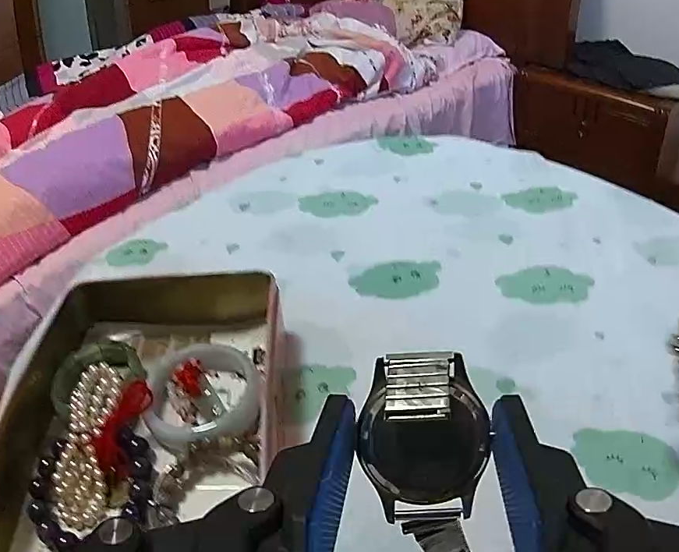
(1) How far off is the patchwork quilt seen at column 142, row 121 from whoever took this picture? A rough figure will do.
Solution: The camera is 876 mm from the patchwork quilt seen at column 142, row 121.
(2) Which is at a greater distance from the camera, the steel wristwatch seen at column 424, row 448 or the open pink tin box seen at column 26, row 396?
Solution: The open pink tin box is more distant.
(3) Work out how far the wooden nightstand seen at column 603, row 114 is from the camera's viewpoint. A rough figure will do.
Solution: 1249 mm, roughly.
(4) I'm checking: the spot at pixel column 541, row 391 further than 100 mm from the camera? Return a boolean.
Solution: true
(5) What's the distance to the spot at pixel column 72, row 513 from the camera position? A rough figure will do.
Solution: That's 200 mm.
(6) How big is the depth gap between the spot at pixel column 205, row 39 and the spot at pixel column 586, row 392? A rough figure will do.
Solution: Around 1042 mm deeper.
